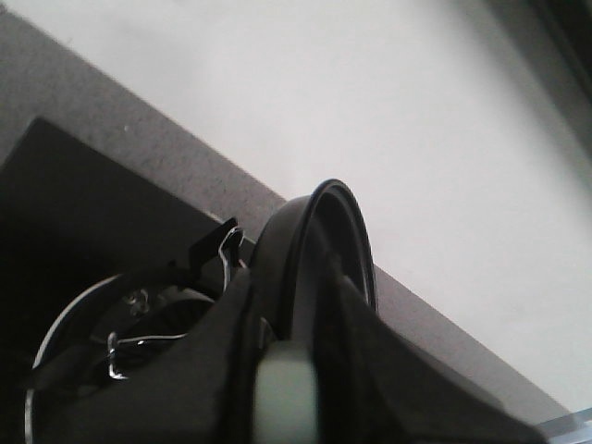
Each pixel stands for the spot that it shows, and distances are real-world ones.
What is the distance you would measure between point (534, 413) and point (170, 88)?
0.836 metres

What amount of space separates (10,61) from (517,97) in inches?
17.48

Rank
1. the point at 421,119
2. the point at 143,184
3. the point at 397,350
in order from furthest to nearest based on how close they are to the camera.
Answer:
the point at 421,119
the point at 143,184
the point at 397,350

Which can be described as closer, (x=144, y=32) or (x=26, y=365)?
(x=26, y=365)

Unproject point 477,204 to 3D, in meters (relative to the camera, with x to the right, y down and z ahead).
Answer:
(0.220, 0.004, 0.553)

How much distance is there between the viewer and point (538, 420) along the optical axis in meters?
0.827

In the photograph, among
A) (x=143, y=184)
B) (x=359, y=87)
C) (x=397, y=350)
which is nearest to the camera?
(x=397, y=350)

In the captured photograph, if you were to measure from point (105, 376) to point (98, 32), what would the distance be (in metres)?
0.298

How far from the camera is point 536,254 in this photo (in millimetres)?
625

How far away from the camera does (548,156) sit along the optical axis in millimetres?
504

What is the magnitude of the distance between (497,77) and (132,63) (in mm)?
338

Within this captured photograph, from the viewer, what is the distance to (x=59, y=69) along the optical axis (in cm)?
37.8

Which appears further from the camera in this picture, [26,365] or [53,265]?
[53,265]

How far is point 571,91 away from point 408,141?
0.524ft

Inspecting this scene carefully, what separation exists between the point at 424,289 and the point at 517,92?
330 millimetres

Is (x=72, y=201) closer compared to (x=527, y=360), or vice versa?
(x=72, y=201)

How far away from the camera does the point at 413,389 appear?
6.8 centimetres

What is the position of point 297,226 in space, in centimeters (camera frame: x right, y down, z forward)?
(0.0, 0.9, 16.7)

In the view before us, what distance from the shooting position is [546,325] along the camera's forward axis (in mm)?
752

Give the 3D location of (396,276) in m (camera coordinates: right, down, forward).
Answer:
(0.142, 0.106, 0.648)

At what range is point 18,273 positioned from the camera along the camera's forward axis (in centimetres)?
25.7

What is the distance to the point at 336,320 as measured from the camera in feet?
0.330

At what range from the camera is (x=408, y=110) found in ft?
1.491
